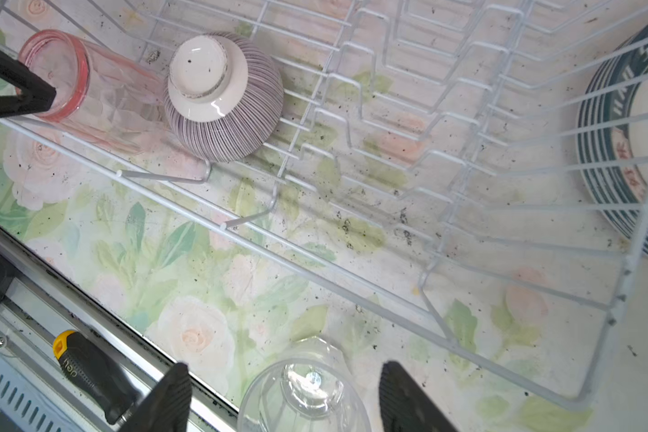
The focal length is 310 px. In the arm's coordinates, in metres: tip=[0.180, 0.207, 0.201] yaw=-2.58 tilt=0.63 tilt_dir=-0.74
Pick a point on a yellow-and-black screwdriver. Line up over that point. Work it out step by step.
Yellow-and-black screwdriver: at (94, 374)
Where the gripper would land: (320, 293)
Error right in the picture ≈ -0.212 m
Error up in the picture ≈ -0.071 m
Picture right, in the arm's axes = (cos(yaw), sin(yaw)) = (cos(-2.58), sin(-2.58)) = (-0.846, -0.533)
Picture up, in the arm's axes = (-sin(yaw), cos(yaw)) = (0.533, -0.846)
Move = error right × picture right + error up × picture up = -0.212 × (-0.846, -0.533) + (-0.071) × (0.533, -0.846) = (0.142, 0.173) m
Target = tip + move = (0.180, 0.207) + (0.142, 0.173) = (0.322, 0.380) m
Length of the move = √(0.142² + 0.173²) = 0.224 m
Lined up to begin with (within 0.02 m)? 0.224 ≥ 0.02, so no
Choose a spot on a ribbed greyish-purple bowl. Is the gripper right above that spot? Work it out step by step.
Ribbed greyish-purple bowl: at (223, 98)
Where the gripper would land: (320, 293)
Error right in the picture ≈ -0.069 m
Error up in the picture ≈ 0.147 m
Picture right, in the arm's axes = (cos(yaw), sin(yaw)) = (cos(-2.58), sin(-2.58)) = (-0.846, -0.533)
Picture up, in the arm's axes = (-sin(yaw), cos(yaw)) = (0.533, -0.846)
Move = error right × picture right + error up × picture up = -0.069 × (-0.846, -0.533) + 0.147 × (0.533, -0.846) = (0.137, -0.088) m
Target = tip + move = (0.180, 0.207) + (0.137, -0.088) = (0.317, 0.119) m
Length of the move = √(0.137² + (-0.088)²) = 0.163 m
Lined up (within 0.02 m)? 0.163 ≥ 0.02, so no
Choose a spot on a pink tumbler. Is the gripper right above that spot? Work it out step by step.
Pink tumbler: at (83, 81)
Where the gripper would land: (320, 293)
Error right in the picture ≈ -0.160 m
Error up in the picture ≈ 0.150 m
Picture right, in the arm's axes = (cos(yaw), sin(yaw)) = (cos(-2.58), sin(-2.58)) = (-0.846, -0.533)
Picture up, in the arm's axes = (-sin(yaw), cos(yaw)) = (0.533, -0.846)
Move = error right × picture right + error up × picture up = -0.160 × (-0.846, -0.533) + 0.150 × (0.533, -0.846) = (0.215, -0.042) m
Target = tip + move = (0.180, 0.207) + (0.215, -0.042) = (0.395, 0.165) m
Length of the move = √(0.215² + (-0.042)²) = 0.219 m
Lined up (within 0.02 m)? 0.219 ≥ 0.02, so no
